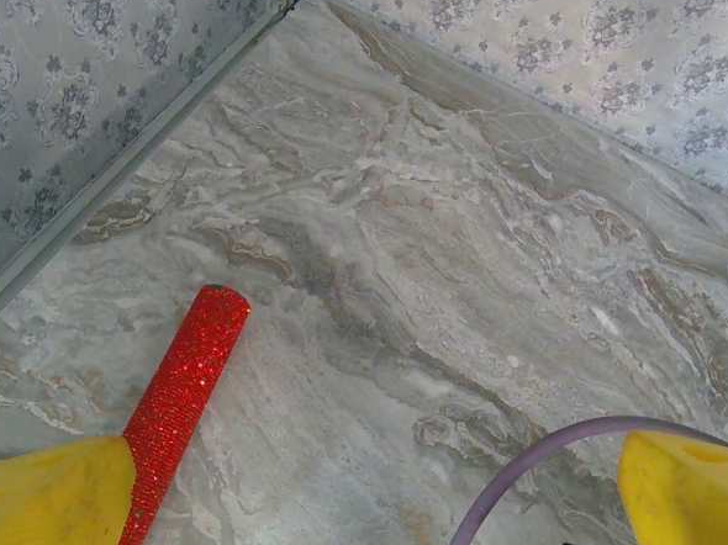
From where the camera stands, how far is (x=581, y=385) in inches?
16.18

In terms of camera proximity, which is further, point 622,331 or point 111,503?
point 622,331

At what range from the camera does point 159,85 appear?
48.2cm

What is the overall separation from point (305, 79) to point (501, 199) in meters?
0.240

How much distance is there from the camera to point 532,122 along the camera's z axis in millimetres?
568

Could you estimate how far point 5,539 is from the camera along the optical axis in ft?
0.207

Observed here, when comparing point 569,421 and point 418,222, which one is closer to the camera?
point 569,421

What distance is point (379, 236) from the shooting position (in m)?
0.436

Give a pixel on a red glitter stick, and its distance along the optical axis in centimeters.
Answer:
(175, 401), 29.4 centimeters

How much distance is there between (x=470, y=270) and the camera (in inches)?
17.42

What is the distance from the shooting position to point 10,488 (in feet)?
0.230

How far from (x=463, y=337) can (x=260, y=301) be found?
169 millimetres

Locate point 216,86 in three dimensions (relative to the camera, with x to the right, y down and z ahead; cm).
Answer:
(-14.5, -18.2, 47.7)

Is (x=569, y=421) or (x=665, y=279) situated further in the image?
(x=665, y=279)

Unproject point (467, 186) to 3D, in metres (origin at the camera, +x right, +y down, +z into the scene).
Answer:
(0.105, -0.087, 0.493)

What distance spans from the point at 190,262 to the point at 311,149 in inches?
6.43

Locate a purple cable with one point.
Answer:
(512, 467)

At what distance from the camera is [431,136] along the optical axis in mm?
516

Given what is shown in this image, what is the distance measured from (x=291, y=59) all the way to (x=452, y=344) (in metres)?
0.347
